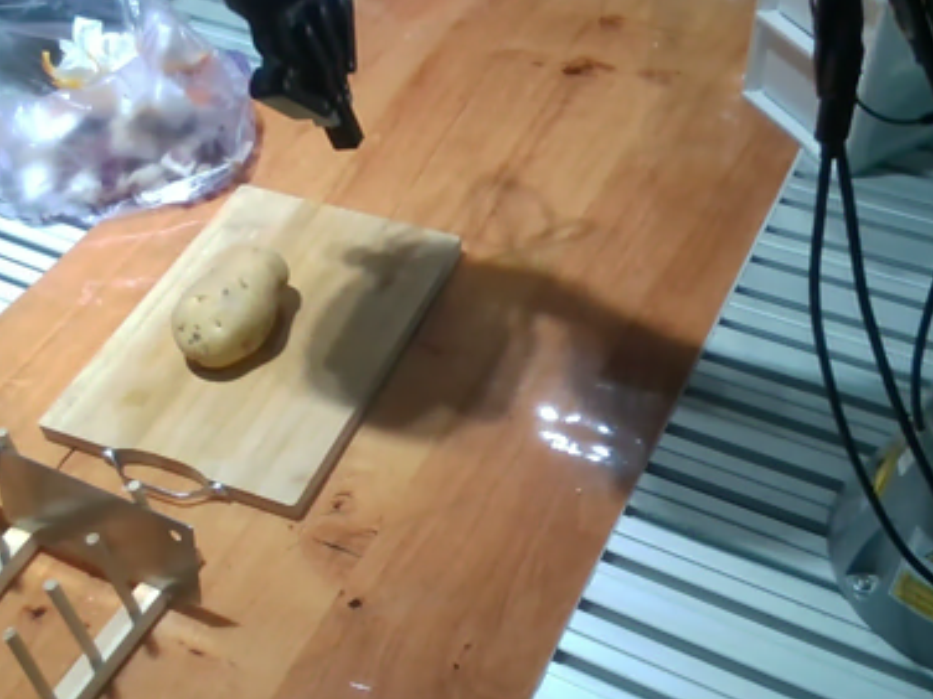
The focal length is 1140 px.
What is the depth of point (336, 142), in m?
0.830
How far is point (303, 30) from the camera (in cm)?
76.1
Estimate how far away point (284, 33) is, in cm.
75.2
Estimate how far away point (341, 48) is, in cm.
80.3
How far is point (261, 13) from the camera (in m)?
0.737
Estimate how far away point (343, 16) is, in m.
0.818
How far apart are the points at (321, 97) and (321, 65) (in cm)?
2.5
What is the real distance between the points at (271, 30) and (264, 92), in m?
0.040
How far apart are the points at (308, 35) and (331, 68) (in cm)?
4.8
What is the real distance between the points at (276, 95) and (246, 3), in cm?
6.0
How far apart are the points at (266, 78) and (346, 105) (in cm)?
9.0
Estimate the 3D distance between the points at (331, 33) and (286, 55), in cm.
4.8
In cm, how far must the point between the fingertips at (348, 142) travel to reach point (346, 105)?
3.0
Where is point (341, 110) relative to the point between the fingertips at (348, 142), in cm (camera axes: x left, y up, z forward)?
0.1, 1.7, -3.1
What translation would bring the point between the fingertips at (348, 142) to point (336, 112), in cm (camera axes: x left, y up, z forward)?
0.5, 1.5, -3.2
